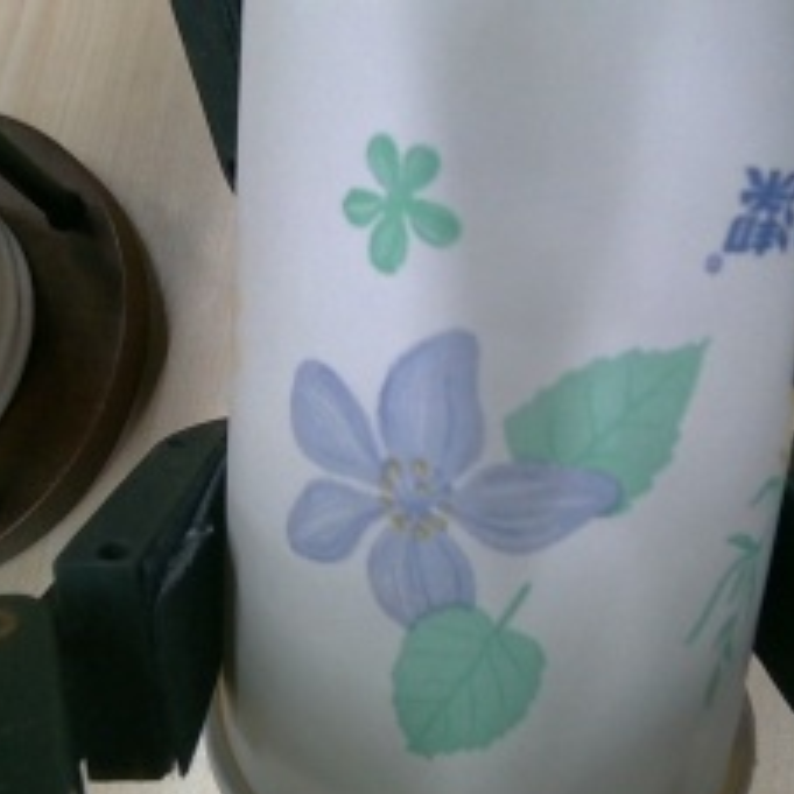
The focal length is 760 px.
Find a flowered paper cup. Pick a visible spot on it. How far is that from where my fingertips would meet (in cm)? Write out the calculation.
Where the fingertips would meet: pixel (471, 470), depth ≈ 11.4 cm
Flowered paper cup: pixel (533, 197), depth ≈ 4.6 cm
Forward = object depth - fingertip depth = 4.6 - 11.4 = -6.8 cm
Right of the fingertips ≈ -0.2 cm
Down from the fingertips ≈ -2.1 cm
Straight-line distance = √(forward² + right² + down²) = √((-6.8)² + (-0.2)² + (-2.1)²) = 7.1 cm
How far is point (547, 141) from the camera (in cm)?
4.5
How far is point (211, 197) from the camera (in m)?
0.169
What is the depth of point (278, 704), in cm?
6.4
